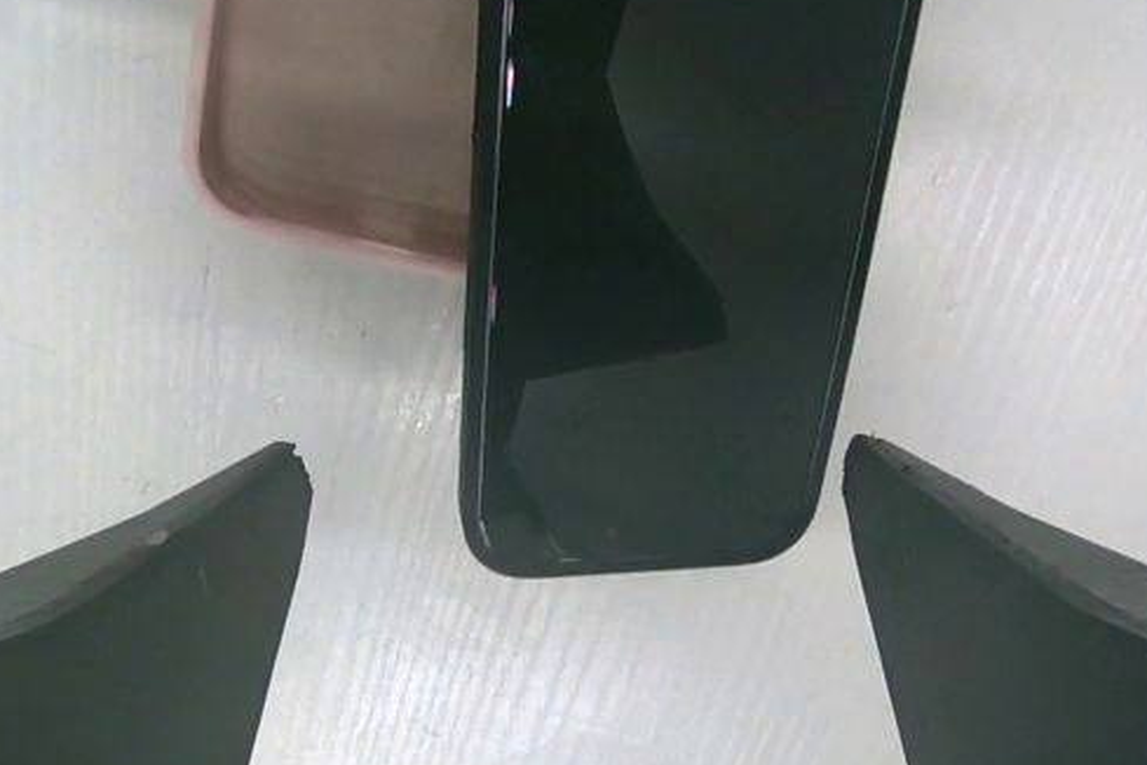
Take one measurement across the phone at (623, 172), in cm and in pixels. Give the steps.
True size ~ 7.4 cm
Edge pixels: (474, 166), (882, 184)
Apparent size = sqrt((882 - 474)**2 + (184 - 166)**2) = 408 px
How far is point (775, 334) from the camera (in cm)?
17.5
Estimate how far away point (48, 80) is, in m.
0.171
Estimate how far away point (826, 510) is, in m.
0.205
